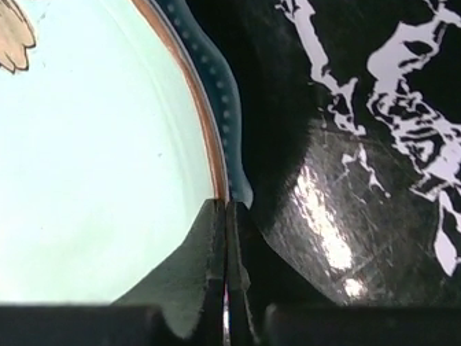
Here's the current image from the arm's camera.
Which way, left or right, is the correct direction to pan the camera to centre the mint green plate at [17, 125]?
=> Left.
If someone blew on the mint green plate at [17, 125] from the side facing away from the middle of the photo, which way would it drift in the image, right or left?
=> Right.
